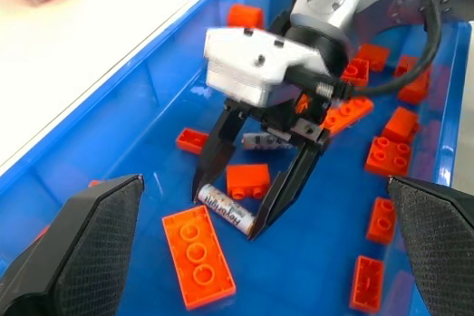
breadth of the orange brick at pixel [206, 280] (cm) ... 2.9
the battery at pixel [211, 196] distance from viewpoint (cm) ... 23.9
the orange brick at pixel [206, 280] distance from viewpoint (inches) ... 8.0
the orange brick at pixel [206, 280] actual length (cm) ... 5.9
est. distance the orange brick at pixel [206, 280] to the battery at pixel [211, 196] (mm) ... 57
